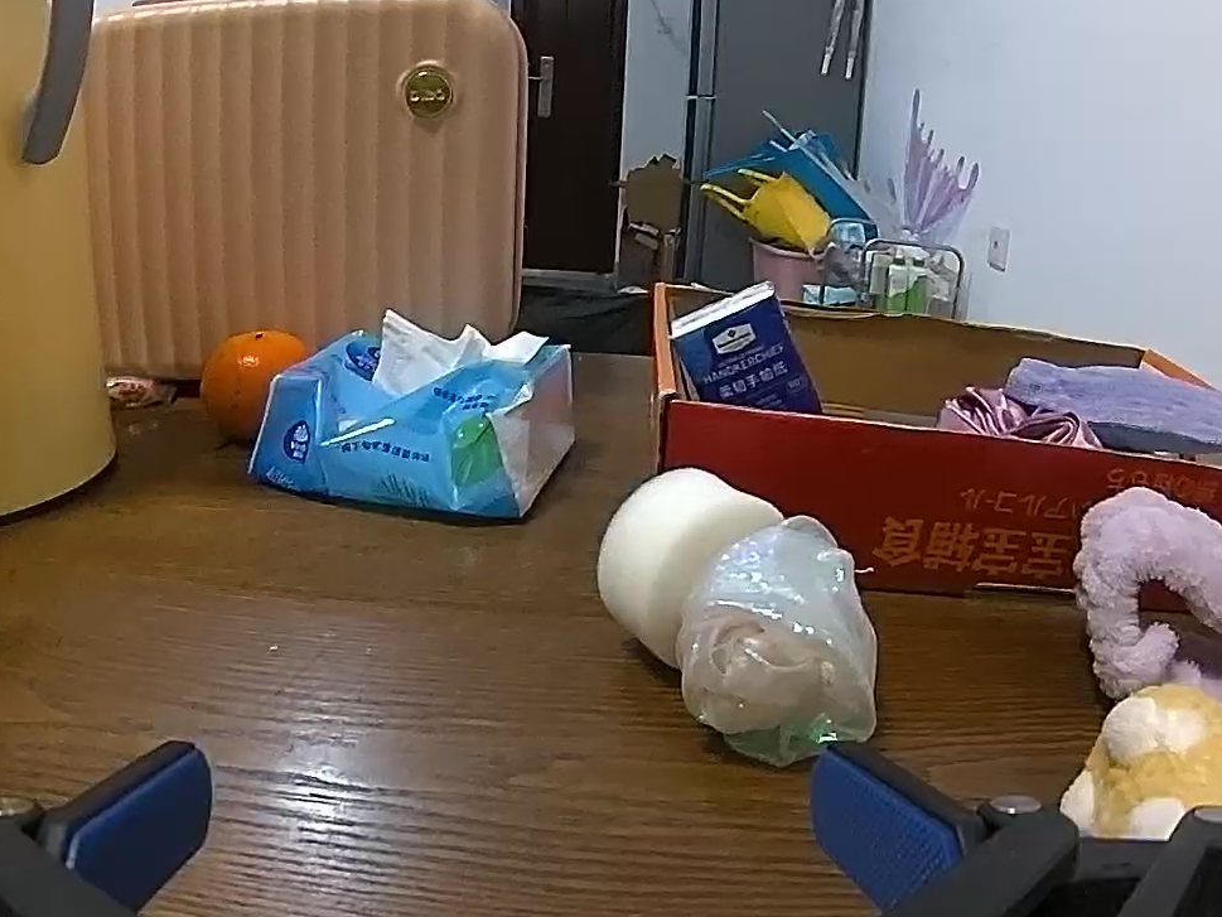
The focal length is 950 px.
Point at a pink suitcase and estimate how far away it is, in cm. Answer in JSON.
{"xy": [317, 181], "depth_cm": 48.3}
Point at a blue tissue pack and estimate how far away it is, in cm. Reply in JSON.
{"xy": [418, 420], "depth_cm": 39.7}
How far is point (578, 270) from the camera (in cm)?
470.0
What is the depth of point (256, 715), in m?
0.274
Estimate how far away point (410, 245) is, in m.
0.496
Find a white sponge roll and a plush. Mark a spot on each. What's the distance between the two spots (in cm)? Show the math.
White sponge roll: pixel (676, 559), depth: about 27.7 cm
Plush: pixel (1187, 773), depth: about 17.8 cm
Gap in the image plane: about 12.3 cm
Depth gap = 27.7 - 17.8 = 9.9 cm
Total distance = sqrt(gap in the image plane^2 + depth gap^2) = sqrt(12.3^2 + 9.9^2) = 15.8 cm
